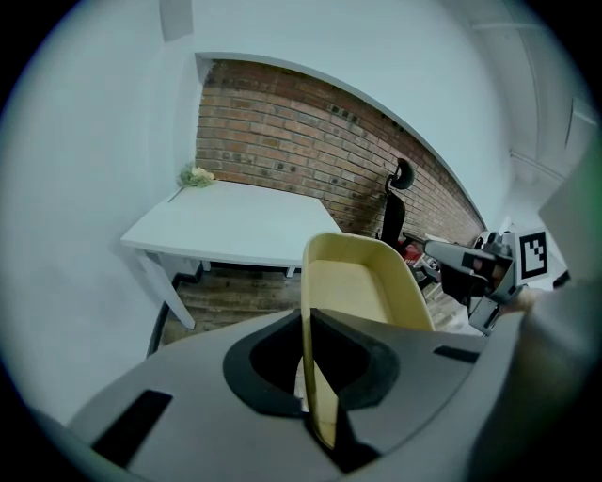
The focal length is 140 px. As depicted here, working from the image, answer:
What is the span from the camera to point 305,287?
0.111 metres

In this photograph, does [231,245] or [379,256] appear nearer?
[379,256]

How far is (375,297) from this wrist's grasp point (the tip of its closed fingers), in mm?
89

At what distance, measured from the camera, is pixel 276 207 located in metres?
0.653

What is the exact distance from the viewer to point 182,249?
1.029 feet

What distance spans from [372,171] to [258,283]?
49.30 inches

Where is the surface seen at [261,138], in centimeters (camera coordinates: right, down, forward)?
(-22.3, -55.8, 66.8)

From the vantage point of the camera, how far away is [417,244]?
1447 millimetres

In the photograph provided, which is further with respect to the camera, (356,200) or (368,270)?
(356,200)

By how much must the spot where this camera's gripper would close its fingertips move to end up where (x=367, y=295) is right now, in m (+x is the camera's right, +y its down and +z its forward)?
(0.067, 0.010, 0.041)

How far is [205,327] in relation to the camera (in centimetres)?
74.4

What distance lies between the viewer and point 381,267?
159 mm

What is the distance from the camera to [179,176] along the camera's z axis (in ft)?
1.815

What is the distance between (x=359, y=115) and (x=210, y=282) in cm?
158.6

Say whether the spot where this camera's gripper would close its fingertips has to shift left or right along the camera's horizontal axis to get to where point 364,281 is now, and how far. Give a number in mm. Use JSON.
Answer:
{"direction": "right", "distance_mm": 66}

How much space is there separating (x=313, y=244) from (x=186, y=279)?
48.13 inches

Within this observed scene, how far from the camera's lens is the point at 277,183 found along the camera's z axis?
840 millimetres

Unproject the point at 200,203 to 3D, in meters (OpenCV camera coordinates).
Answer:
(-0.416, -0.150, 0.500)

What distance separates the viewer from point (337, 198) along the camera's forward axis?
0.983 m

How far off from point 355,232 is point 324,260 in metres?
1.139

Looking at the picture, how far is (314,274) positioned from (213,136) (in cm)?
89.7

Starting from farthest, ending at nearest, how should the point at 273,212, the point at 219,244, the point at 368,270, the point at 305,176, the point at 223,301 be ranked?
the point at 223,301
the point at 305,176
the point at 273,212
the point at 219,244
the point at 368,270

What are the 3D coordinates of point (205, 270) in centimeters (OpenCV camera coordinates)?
(-83.2, 26.0, 107.1)

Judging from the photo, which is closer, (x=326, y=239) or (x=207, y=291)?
(x=326, y=239)

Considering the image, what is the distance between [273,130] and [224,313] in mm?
1201

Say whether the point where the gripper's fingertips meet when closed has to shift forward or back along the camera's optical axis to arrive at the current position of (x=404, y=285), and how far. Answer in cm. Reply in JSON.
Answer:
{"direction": "forward", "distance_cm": 2.8}

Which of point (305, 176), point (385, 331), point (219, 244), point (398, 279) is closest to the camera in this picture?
point (385, 331)
